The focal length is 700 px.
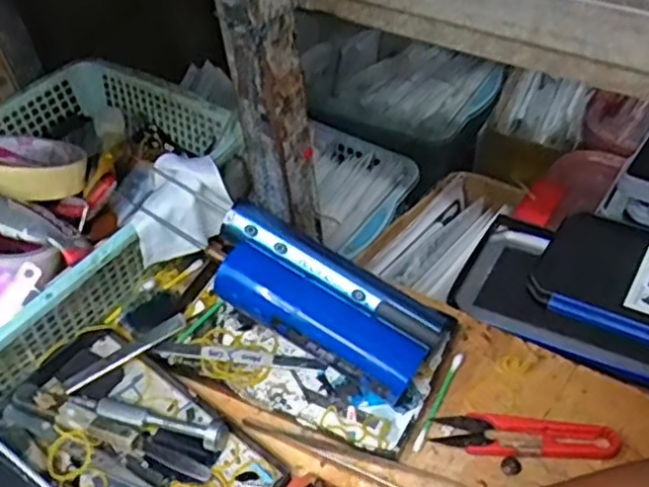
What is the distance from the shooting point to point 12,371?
426 millimetres

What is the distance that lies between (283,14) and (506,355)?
9.49 inches

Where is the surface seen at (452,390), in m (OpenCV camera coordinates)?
(0.078, 0.090, 0.422)

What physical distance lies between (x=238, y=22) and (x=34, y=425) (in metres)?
0.26

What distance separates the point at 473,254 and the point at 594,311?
103 millimetres

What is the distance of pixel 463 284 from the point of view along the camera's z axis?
1.628 feet

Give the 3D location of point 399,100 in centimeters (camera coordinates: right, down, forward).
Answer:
(7.7, -14.7, 71.9)

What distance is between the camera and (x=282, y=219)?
0.45 meters

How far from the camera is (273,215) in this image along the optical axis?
45.1 cm

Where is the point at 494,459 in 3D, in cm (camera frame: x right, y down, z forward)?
(9.5, 12.1, 38.8)

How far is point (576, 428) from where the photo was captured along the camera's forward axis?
0.39m

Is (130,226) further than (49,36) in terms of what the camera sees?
No

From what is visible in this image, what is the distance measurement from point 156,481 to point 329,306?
138mm

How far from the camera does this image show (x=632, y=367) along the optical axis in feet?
1.40

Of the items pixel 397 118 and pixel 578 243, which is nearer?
pixel 578 243

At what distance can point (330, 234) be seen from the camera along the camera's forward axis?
0.67 m

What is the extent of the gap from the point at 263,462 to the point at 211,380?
65mm

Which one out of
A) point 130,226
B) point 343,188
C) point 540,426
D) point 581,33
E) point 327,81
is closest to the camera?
point 581,33

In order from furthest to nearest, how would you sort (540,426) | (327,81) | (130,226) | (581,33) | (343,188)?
1. (327,81)
2. (343,188)
3. (130,226)
4. (540,426)
5. (581,33)

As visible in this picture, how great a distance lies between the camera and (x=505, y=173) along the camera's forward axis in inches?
28.40

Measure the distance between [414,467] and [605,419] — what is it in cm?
11.3

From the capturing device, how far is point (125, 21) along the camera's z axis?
84.3 cm

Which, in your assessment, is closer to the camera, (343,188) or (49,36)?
(343,188)
